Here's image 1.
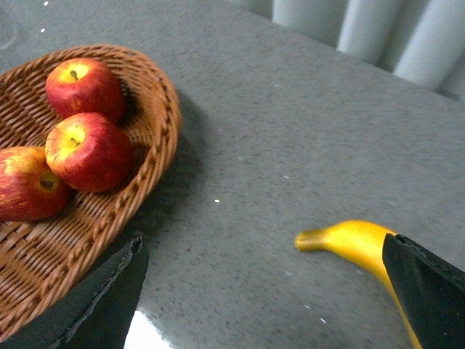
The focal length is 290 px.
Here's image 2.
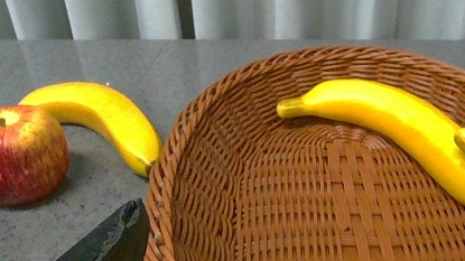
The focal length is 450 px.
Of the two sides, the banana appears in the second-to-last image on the right.
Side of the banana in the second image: left.
